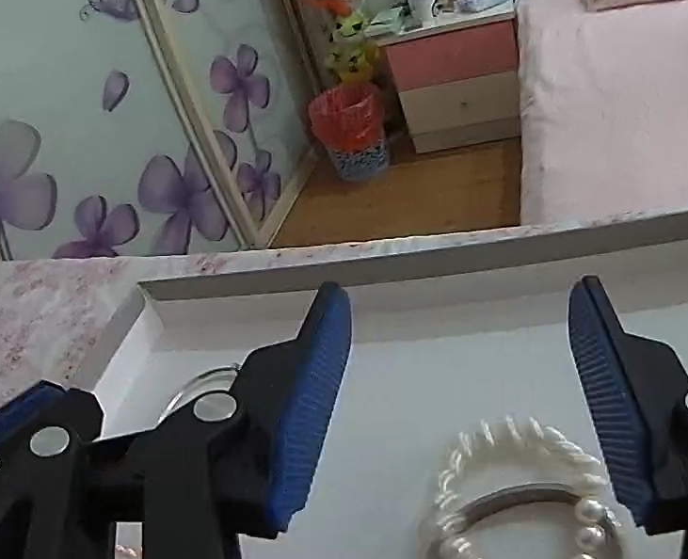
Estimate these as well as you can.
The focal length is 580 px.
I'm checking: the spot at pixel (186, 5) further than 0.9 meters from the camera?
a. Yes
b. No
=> a
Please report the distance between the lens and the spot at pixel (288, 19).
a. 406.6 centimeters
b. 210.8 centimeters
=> b
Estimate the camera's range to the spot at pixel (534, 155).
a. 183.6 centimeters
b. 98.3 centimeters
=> b
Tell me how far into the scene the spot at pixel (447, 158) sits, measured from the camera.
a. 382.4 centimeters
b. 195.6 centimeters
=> b
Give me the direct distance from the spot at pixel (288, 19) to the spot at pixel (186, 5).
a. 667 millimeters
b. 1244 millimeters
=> a
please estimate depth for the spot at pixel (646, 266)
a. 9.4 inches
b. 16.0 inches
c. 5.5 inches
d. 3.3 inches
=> a
